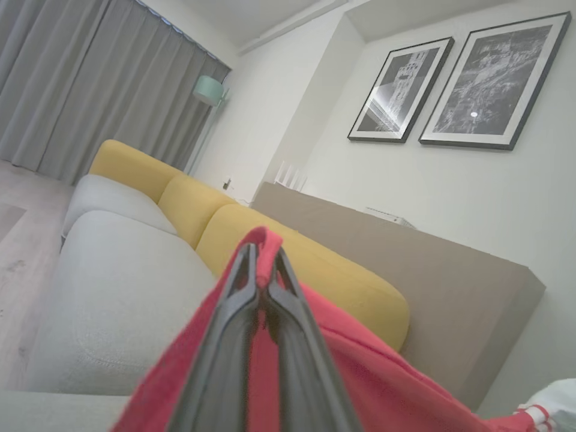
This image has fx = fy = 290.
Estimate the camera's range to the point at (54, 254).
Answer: 140 centimeters.
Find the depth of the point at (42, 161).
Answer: 278 centimeters.
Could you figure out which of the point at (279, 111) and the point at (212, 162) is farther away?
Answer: The point at (212, 162).
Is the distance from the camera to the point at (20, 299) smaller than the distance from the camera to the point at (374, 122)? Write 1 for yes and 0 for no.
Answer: 1
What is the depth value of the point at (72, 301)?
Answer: 61 centimeters.
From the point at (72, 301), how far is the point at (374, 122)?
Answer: 180 centimeters.
